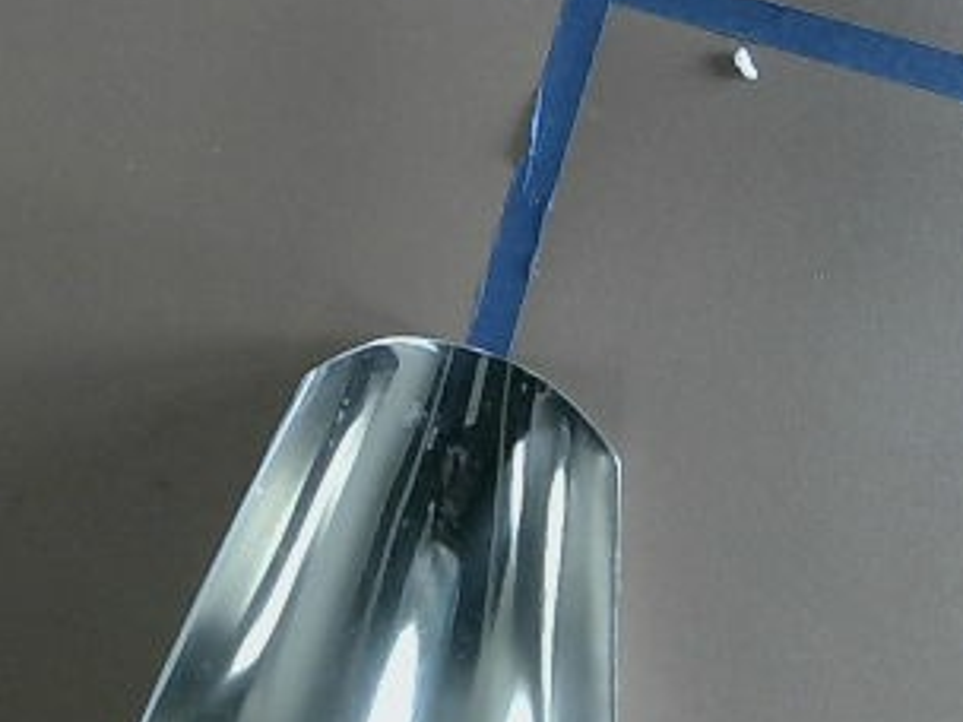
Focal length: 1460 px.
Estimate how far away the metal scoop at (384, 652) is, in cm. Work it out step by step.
True size ≈ 9.3 cm
Edges: (176, 648), (613, 658)
Size in the image = sqrt((613 - 176)^2 + (658 - 648)^2) = 437 px
Depth = focal length * true size / size in the image = 1460 * 9.3 / 437 = 31.1 cm
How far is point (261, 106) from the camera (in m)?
0.33
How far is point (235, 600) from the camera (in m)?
0.30
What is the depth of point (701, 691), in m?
0.33
